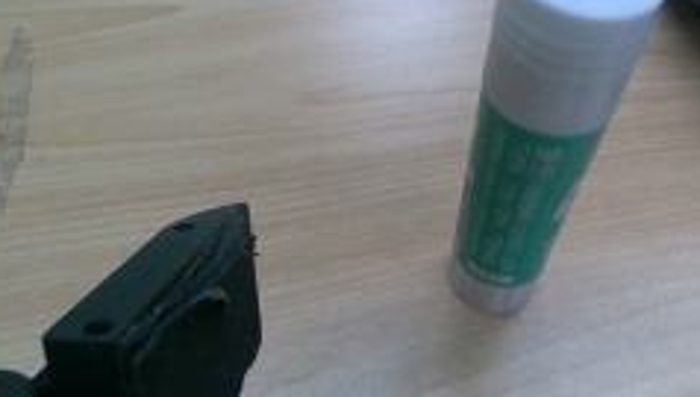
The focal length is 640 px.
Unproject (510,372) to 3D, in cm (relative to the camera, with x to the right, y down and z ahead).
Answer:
(4.1, 4.4, 15.5)

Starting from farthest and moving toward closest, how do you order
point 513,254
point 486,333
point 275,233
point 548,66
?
point 275,233 → point 486,333 → point 513,254 → point 548,66

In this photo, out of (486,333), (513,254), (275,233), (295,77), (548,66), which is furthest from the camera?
(295,77)

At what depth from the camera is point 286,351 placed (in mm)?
162

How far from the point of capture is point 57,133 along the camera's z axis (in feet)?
0.69

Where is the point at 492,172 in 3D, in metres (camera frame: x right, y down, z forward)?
(0.028, -0.005, 0.123)

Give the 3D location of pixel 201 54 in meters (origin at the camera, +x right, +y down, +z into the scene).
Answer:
(-0.049, -0.048, 0.229)

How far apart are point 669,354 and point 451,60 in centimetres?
12.2

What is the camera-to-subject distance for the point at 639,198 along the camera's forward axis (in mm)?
186

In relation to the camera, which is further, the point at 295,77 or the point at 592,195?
the point at 295,77

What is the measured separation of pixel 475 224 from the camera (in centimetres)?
14.0

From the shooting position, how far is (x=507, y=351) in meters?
0.16

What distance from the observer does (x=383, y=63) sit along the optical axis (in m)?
0.22

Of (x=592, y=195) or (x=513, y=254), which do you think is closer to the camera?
(x=513, y=254)

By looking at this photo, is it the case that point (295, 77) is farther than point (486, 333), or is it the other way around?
point (295, 77)

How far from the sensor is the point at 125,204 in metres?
0.19

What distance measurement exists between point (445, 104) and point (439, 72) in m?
0.01

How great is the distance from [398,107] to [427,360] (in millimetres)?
88

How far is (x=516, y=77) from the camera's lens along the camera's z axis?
103mm

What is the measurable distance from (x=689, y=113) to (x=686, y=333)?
85mm

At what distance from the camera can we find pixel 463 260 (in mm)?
155

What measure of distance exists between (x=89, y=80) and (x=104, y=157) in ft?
0.11
